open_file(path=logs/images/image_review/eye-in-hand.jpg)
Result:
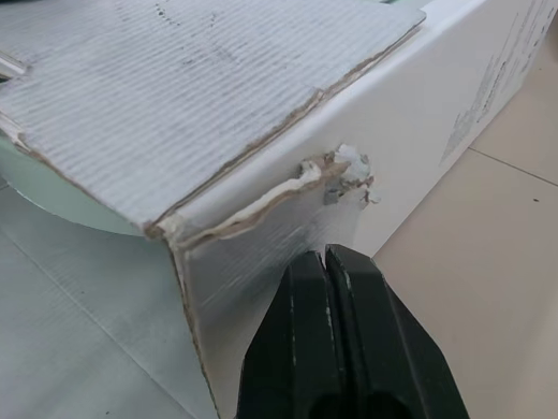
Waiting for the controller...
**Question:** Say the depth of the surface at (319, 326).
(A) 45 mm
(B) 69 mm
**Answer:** B

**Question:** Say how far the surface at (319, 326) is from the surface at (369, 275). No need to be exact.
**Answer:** 16 mm.

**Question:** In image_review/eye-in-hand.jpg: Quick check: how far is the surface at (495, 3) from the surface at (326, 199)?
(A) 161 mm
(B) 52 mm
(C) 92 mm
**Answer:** C

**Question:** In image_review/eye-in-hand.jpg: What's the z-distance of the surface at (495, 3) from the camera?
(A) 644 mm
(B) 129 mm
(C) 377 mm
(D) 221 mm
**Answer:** B

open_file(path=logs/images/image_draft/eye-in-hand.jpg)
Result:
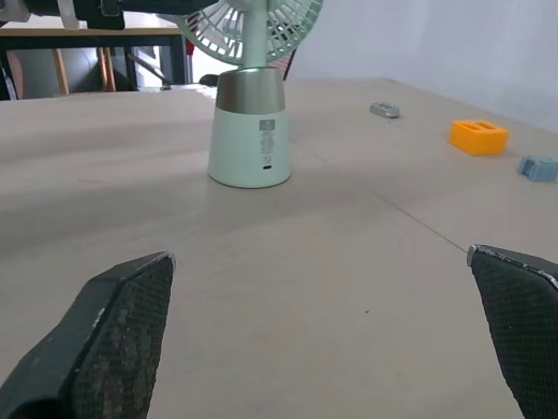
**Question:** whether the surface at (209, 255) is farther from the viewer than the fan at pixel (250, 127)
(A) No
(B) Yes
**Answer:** A

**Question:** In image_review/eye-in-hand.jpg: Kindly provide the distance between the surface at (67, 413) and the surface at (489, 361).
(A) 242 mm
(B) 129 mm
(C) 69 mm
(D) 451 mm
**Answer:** B

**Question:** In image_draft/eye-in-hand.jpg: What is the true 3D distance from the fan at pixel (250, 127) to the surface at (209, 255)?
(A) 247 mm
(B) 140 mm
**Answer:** B

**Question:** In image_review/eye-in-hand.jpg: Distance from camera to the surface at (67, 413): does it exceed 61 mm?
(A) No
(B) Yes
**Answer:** B

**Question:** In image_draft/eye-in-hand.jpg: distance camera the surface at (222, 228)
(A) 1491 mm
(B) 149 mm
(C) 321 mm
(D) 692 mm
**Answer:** C

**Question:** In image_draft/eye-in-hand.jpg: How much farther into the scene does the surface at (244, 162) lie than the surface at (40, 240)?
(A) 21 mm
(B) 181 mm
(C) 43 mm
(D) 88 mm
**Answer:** D

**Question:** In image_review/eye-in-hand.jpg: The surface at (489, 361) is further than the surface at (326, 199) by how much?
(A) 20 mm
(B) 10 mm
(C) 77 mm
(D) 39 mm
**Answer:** D

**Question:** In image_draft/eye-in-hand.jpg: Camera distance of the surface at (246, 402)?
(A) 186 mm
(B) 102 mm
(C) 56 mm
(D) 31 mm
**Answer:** A

